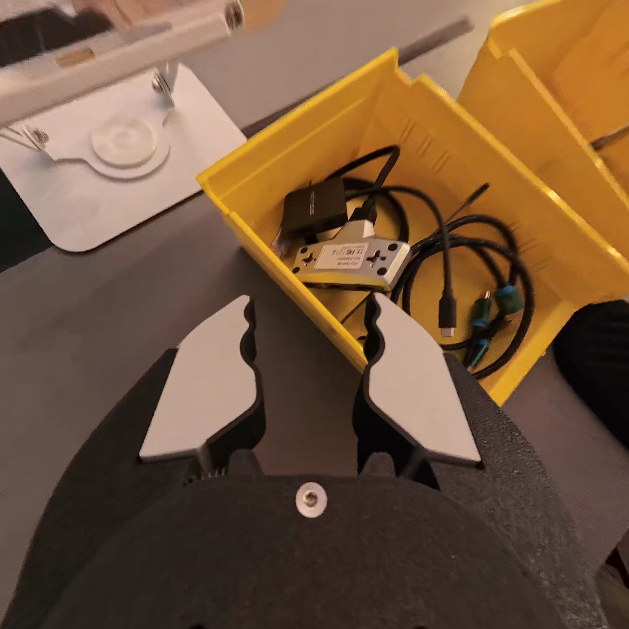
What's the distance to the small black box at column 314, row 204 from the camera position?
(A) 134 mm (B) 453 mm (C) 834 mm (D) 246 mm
(D) 246 mm
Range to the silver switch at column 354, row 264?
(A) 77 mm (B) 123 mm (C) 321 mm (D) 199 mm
(D) 199 mm
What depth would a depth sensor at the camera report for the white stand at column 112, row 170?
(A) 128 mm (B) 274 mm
(B) 274 mm
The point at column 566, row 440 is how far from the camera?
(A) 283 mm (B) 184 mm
(A) 283 mm
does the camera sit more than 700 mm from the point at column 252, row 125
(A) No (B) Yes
(A) No
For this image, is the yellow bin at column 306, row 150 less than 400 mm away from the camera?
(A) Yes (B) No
(A) Yes
